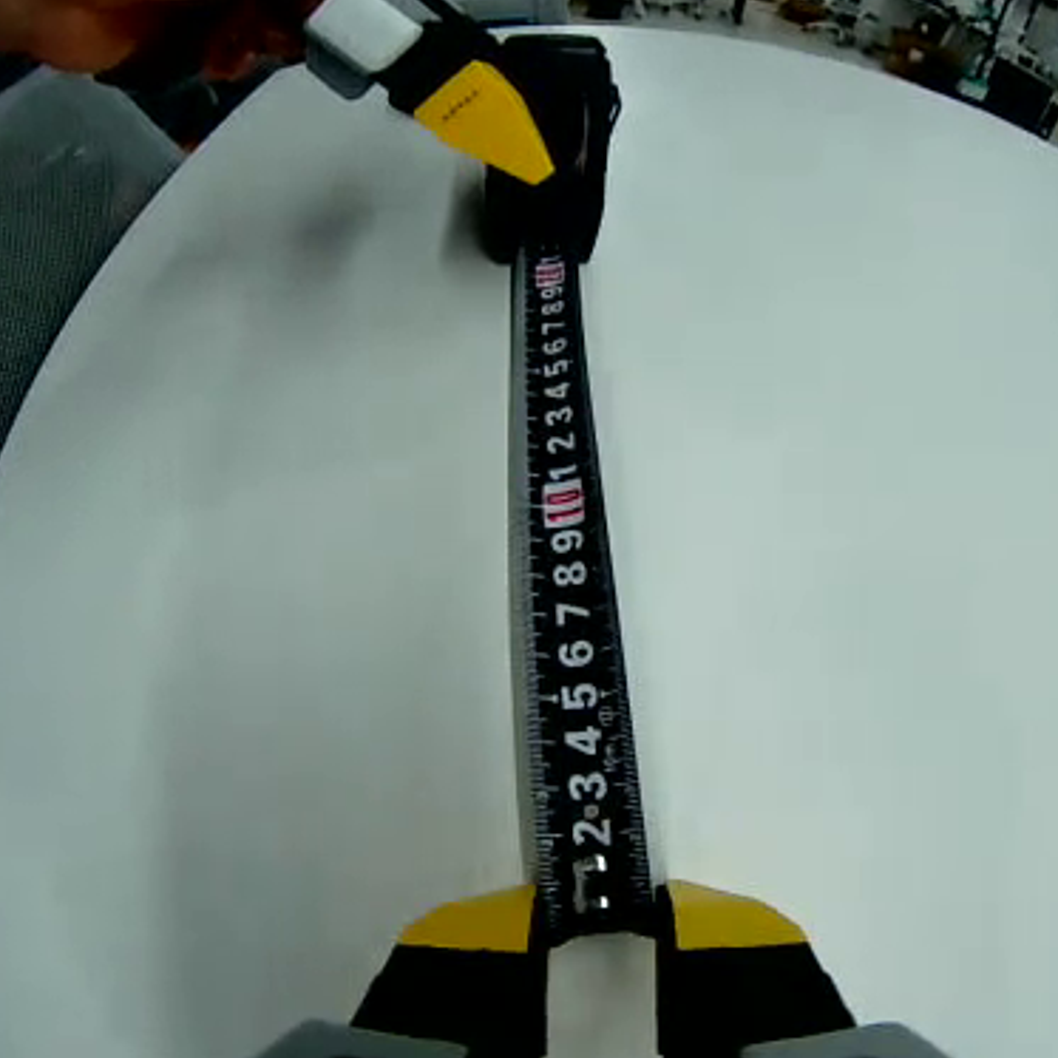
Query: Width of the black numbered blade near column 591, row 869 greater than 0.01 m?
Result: yes
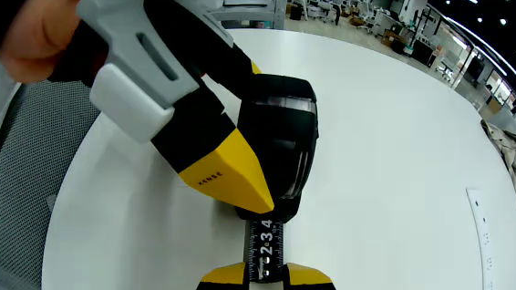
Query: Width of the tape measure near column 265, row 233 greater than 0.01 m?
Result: yes
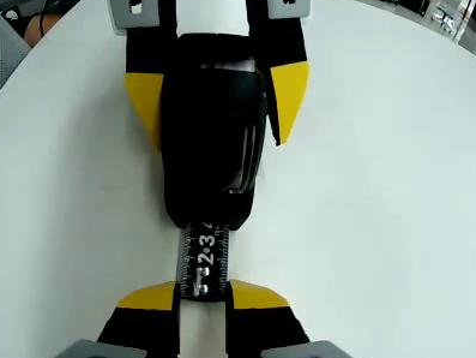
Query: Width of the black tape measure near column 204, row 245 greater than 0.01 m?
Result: yes
